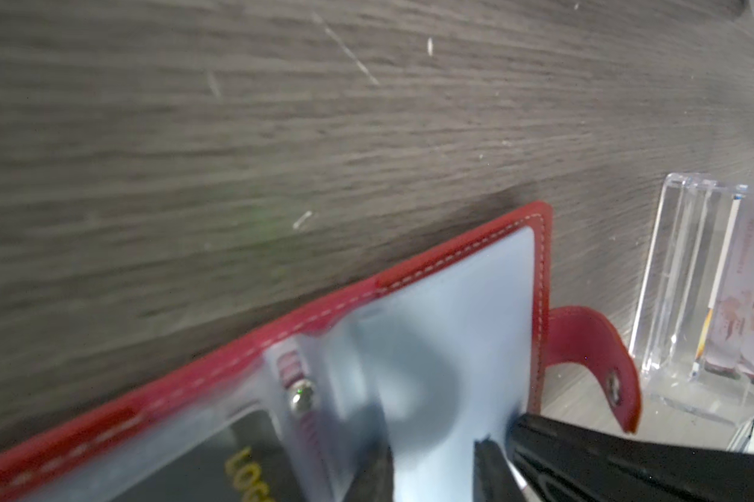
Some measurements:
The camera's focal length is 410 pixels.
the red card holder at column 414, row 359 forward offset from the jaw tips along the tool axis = 0.8 centimetres
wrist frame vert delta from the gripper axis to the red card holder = up 2.5 centimetres
